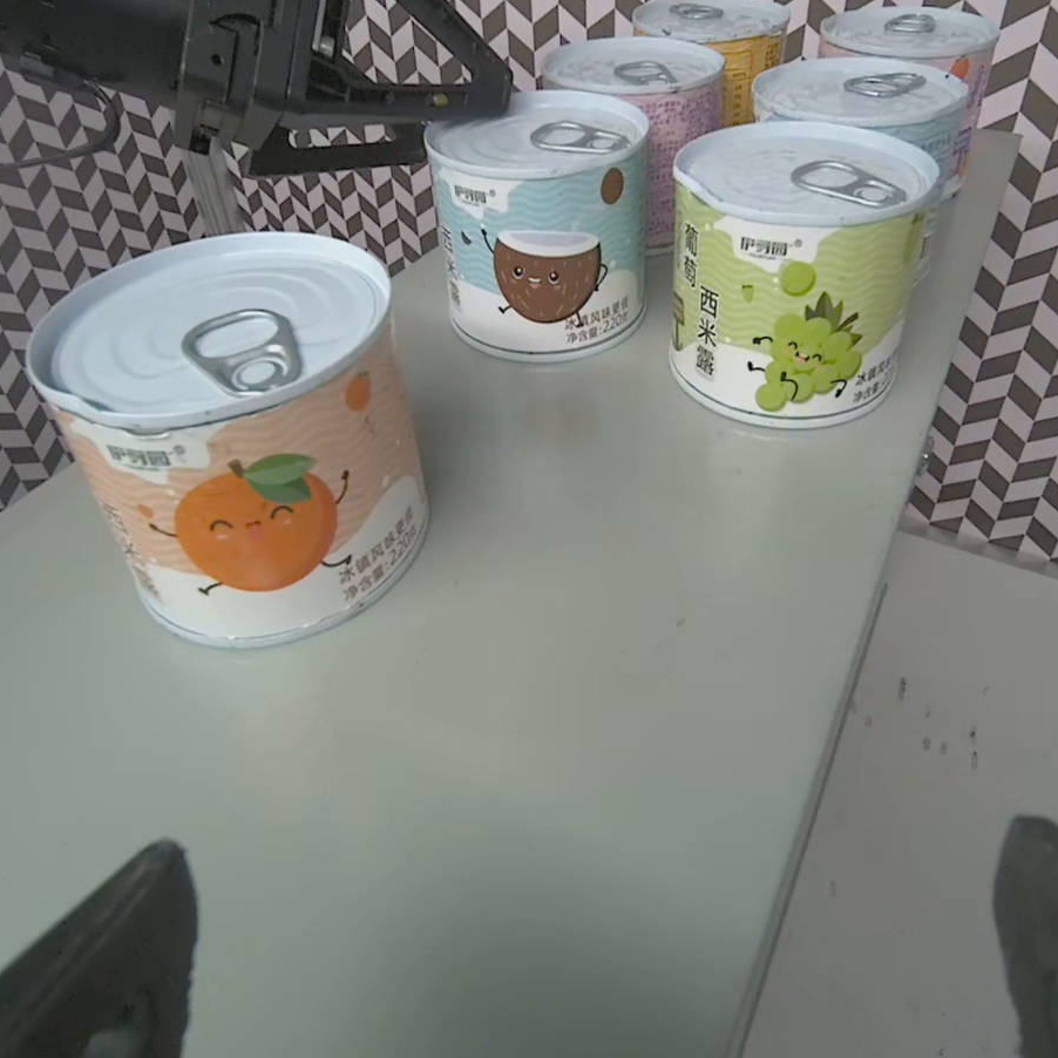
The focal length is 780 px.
**Quick check: width of the green grape can? Use centimetres. Return JSON.**
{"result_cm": 6.5}

**Need to know the nearer one: the green grape can or the silver pull-tab lid at (258,368). Return JSON.**
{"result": "silver pull-tab lid"}

